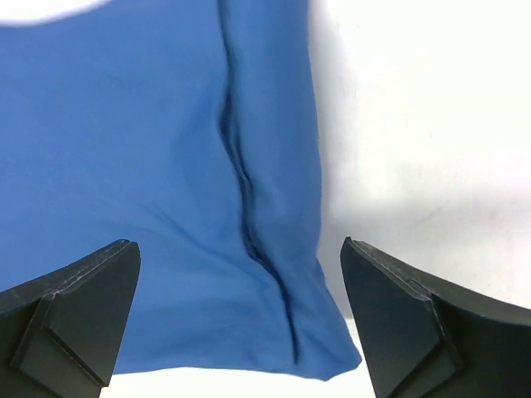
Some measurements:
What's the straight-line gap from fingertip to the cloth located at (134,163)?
Around 178 millimeters, I'd say.
